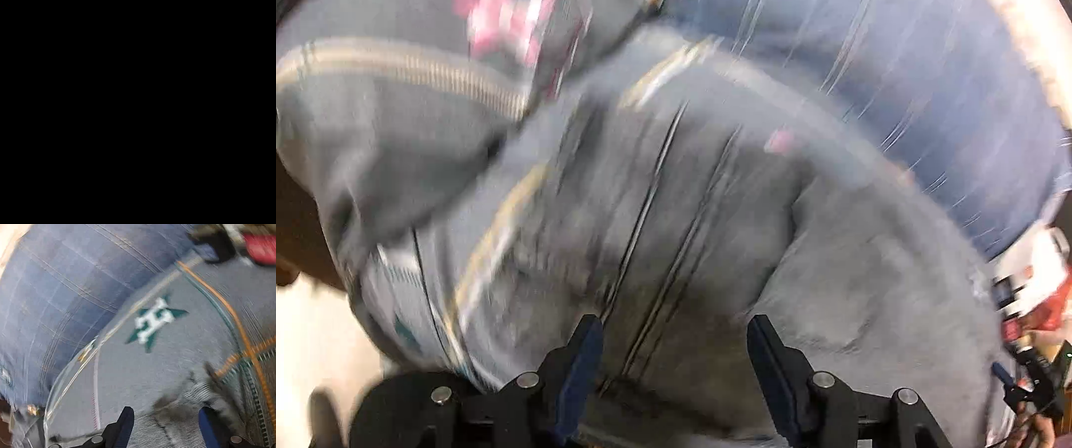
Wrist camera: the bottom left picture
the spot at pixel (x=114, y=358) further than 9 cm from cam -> yes
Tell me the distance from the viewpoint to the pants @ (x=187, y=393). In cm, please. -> 11.6
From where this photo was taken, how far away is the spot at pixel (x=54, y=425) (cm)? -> 35.0
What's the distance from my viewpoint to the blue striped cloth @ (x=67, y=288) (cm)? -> 38.4
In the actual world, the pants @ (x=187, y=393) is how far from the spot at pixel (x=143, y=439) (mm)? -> 67
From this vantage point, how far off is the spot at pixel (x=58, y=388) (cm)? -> 44.9
